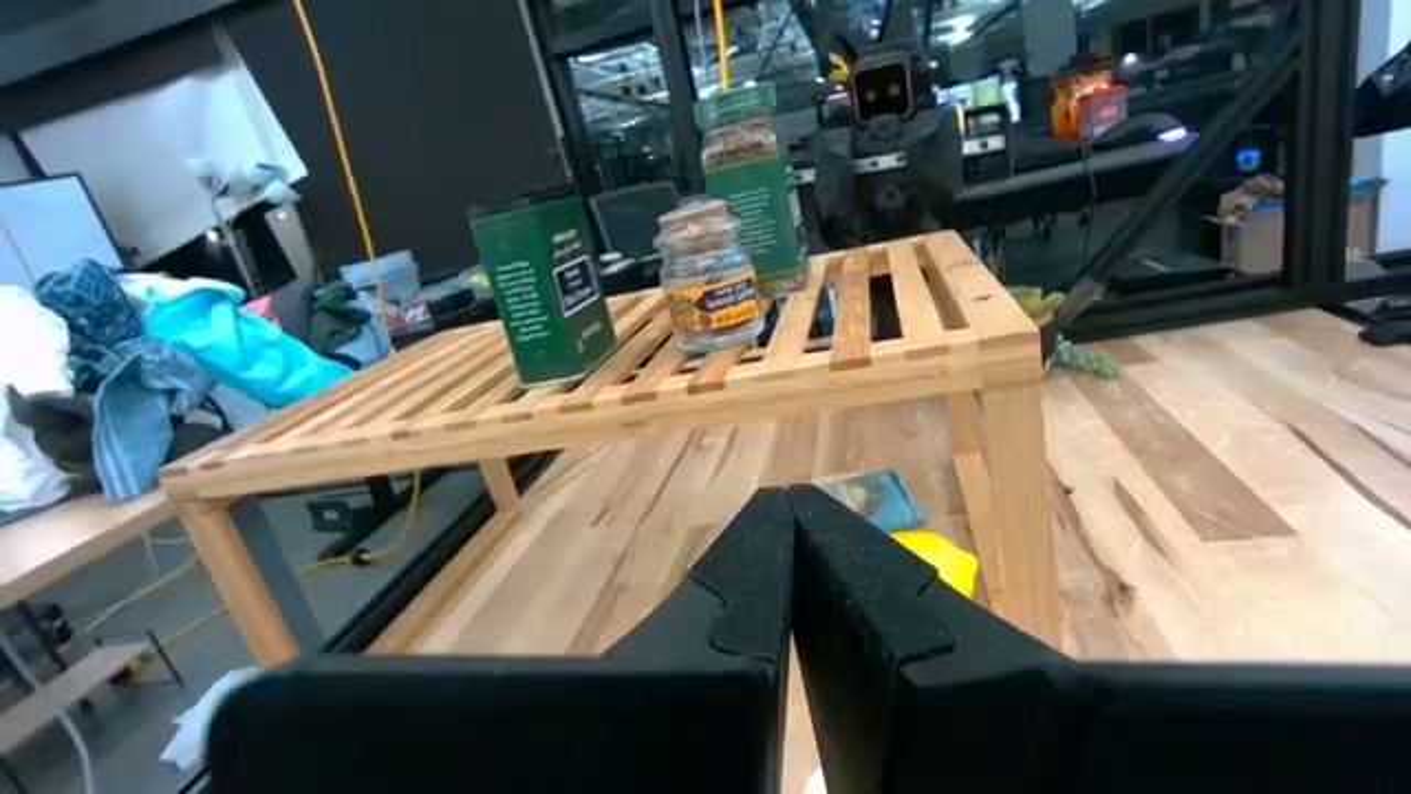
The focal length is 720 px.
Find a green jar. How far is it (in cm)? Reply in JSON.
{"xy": [741, 153], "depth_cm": 36.5}
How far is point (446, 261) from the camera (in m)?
3.737
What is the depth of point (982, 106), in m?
0.528
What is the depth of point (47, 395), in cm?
112.4
